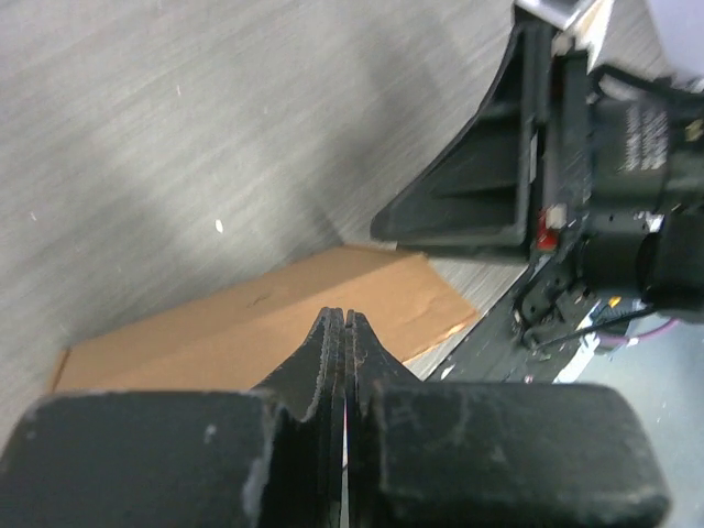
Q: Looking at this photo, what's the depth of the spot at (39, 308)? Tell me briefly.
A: 229 millimeters.
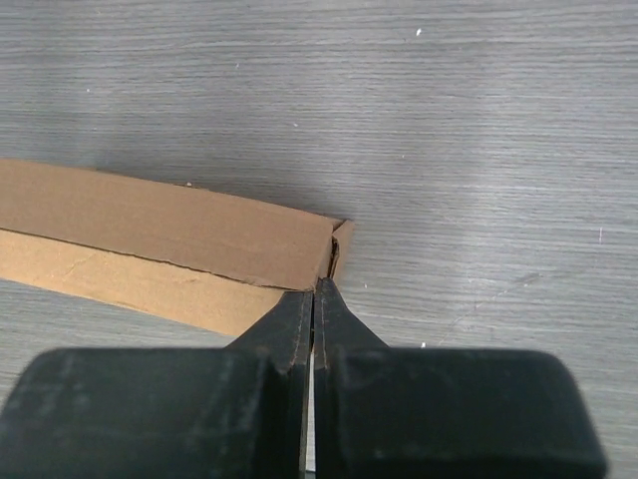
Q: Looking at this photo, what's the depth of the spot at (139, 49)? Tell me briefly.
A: 254 millimeters.
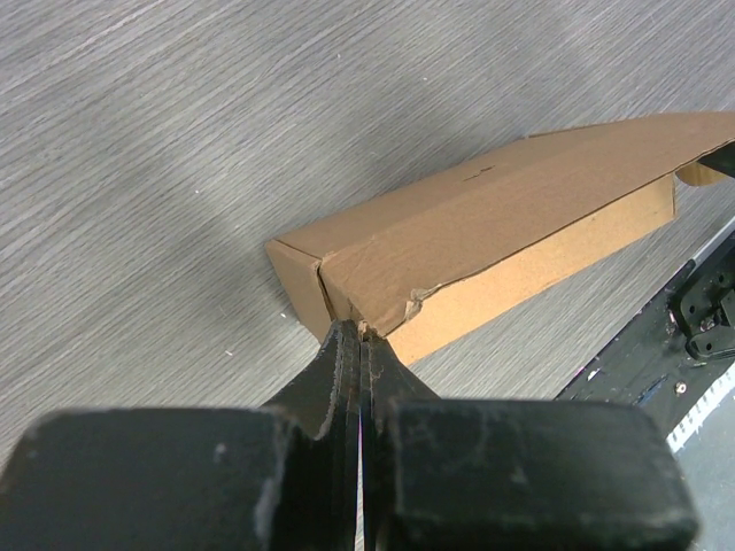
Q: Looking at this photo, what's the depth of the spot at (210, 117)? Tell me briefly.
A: 225 millimeters.
